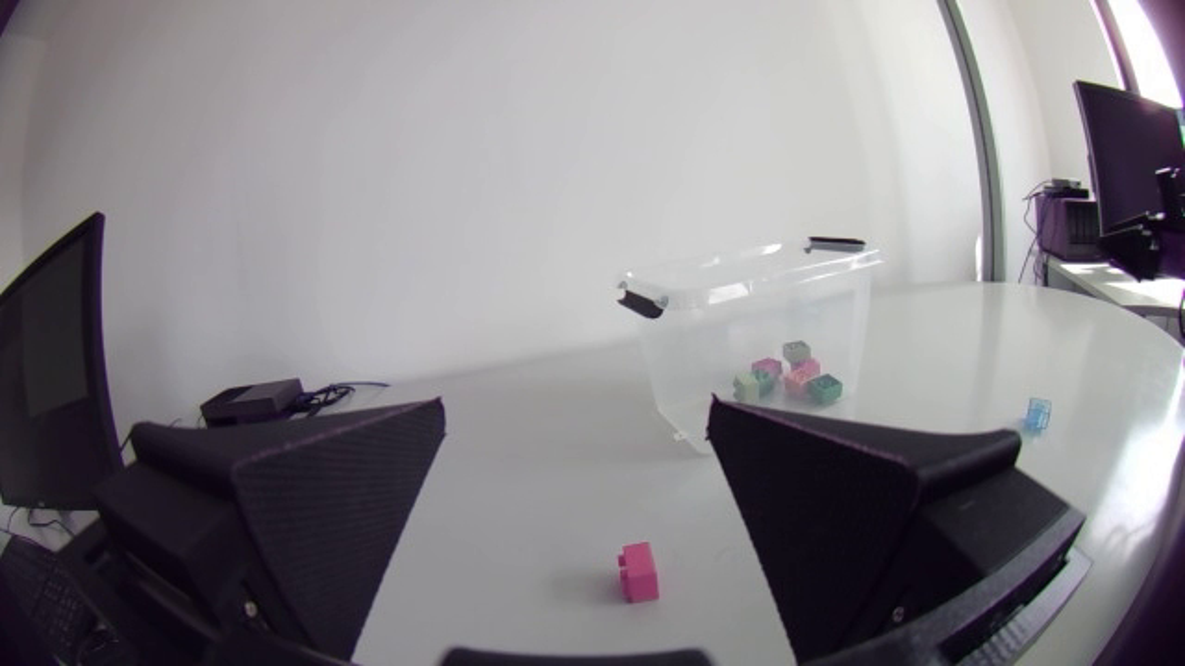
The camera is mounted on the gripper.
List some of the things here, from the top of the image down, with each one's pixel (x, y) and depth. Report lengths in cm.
- clear plastic storage box: [778, 326]; 37.1 cm
- green toy block: [798, 350]; 38.7 cm
- pink toy block: [795, 382]; 40.2 cm
- green toy block: [747, 385]; 38.7 cm
- green toy block: [824, 389]; 41.5 cm
- pink toy block: [636, 563]; 23.6 cm

